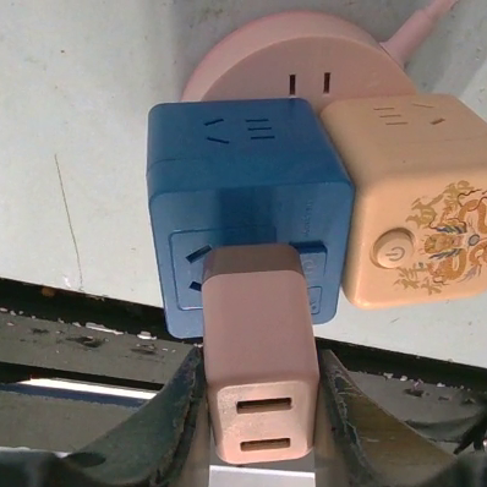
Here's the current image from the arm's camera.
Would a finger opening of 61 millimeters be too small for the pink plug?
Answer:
No.
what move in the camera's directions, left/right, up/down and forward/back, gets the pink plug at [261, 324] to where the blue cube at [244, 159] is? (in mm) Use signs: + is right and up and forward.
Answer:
-6, 45, 29
